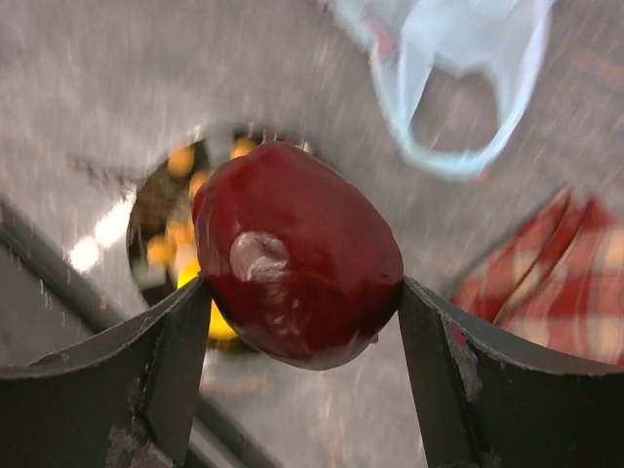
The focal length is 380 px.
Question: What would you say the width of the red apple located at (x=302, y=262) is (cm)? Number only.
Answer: 8.2

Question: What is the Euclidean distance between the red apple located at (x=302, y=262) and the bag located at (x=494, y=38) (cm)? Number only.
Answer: 34.4

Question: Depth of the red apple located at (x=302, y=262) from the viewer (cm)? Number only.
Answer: 11.5

